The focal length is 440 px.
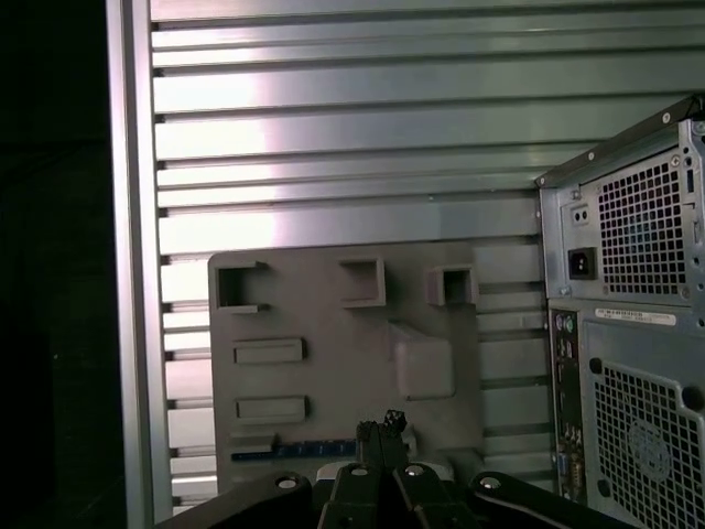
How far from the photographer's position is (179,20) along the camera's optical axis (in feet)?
1.214

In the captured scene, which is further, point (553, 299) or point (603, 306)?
point (553, 299)

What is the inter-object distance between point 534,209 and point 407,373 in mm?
223

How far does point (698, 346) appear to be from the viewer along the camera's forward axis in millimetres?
205

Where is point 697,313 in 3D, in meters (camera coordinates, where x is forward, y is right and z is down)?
(0.205, 0.164, 0.021)

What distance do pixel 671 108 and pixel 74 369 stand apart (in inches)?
53.98

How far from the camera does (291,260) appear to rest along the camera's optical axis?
36.0cm

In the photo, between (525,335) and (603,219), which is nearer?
(603,219)

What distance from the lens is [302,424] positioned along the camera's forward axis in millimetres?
352

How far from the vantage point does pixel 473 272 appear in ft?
1.057

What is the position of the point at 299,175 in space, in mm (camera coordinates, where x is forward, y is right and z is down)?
(368, -45, -79)

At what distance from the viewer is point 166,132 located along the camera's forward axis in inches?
14.43

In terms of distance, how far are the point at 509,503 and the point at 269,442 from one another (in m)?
0.272

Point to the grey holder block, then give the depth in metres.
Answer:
(332, 319), 0.357 metres

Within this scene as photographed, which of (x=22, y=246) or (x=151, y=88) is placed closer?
(x=151, y=88)

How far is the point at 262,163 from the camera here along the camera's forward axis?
36.7 centimetres

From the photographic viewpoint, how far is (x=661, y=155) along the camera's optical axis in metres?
0.241

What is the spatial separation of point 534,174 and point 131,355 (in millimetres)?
371
